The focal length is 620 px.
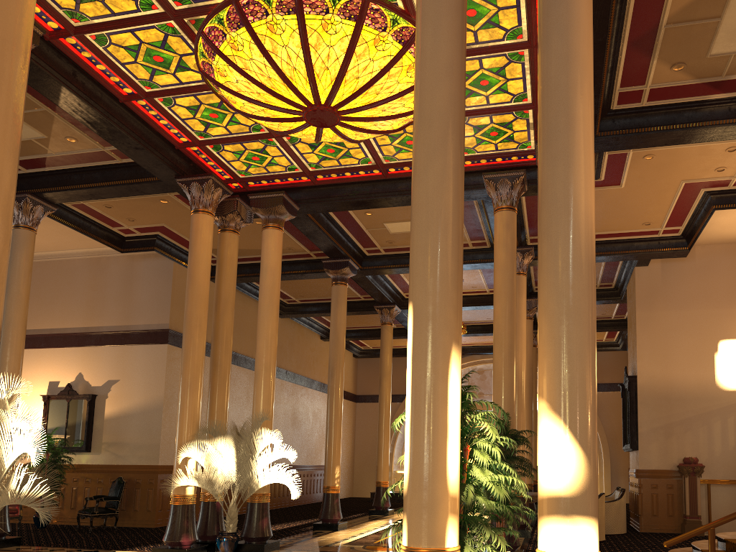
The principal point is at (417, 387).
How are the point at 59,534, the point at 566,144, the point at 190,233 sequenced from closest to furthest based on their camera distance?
the point at 566,144
the point at 190,233
the point at 59,534

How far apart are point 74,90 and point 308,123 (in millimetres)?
2915

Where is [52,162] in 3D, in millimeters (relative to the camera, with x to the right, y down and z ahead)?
(-5942, -3642, 10102)

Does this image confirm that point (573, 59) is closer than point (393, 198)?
Yes

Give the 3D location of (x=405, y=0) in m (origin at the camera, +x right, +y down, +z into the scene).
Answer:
(-0.18, -3.96, 6.40)

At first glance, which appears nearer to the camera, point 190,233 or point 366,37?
point 366,37

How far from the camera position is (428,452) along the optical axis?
377 centimetres

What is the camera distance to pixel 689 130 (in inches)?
330

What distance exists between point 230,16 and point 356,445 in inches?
836

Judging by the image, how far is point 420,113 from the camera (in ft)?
13.4

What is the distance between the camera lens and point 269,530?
10.0m

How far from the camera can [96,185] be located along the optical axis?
1034 centimetres

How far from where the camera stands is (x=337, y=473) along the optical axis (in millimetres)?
13402

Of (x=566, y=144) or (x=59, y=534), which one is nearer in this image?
(x=566, y=144)

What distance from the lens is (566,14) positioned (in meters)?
3.93

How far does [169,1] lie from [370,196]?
459cm

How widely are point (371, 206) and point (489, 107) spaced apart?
319 centimetres

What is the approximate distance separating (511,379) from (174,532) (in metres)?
5.48

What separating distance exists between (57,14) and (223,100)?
6.49 ft

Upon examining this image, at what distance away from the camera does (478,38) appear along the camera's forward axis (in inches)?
277

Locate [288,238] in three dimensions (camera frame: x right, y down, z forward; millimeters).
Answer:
(-2811, -3205, 13434)

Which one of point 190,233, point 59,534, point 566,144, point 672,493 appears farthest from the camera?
point 672,493

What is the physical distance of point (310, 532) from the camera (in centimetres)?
1281
